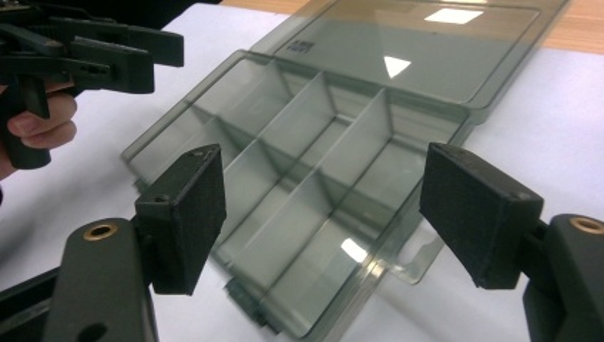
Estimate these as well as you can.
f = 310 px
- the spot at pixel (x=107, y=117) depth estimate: 368 millimeters
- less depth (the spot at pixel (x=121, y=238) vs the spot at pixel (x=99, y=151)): the spot at pixel (x=121, y=238)
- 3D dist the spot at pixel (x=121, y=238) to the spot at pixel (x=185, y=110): 199 millimeters
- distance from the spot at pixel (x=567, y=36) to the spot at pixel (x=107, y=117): 455 millimeters
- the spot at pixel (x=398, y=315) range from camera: 146 millimeters
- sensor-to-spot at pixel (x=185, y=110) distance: 249 millimeters
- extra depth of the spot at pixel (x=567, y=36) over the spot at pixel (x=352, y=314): 87 millimeters
